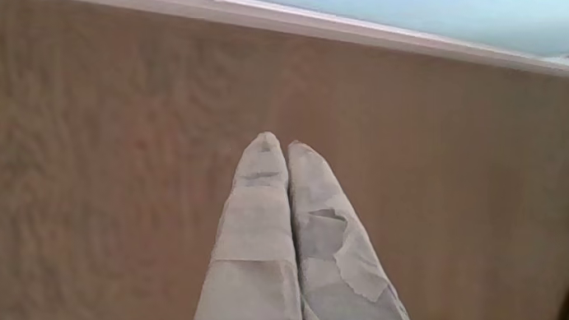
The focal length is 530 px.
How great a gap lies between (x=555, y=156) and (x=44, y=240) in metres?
1.307

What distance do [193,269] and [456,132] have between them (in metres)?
0.681

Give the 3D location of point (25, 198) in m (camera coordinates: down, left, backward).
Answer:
(0.047, 0.315, -0.615)

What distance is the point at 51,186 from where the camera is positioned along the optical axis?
0.636 meters

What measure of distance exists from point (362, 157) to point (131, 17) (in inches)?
19.59

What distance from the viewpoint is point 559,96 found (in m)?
1.455

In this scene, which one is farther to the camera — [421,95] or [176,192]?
[421,95]

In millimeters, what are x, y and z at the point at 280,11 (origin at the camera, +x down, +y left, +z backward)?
(-211, 8, -768)

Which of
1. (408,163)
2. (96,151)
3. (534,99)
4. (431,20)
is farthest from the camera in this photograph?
(534,99)

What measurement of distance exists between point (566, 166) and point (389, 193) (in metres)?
0.708

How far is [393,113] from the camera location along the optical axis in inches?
41.43

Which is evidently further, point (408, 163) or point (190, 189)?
point (408, 163)

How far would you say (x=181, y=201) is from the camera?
0.760 meters

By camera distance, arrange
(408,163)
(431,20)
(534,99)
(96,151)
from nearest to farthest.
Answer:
(96,151) → (431,20) → (408,163) → (534,99)

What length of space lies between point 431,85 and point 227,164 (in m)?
0.529

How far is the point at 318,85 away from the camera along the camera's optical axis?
3.029 ft

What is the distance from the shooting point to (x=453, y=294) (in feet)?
3.942

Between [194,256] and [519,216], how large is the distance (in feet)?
3.002

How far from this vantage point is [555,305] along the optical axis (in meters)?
1.515

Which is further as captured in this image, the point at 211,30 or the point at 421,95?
the point at 421,95

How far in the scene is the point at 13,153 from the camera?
60.5 centimetres

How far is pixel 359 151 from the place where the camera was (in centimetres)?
99.7

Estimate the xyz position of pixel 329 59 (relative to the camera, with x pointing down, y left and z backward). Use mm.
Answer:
(-172, -75, -937)
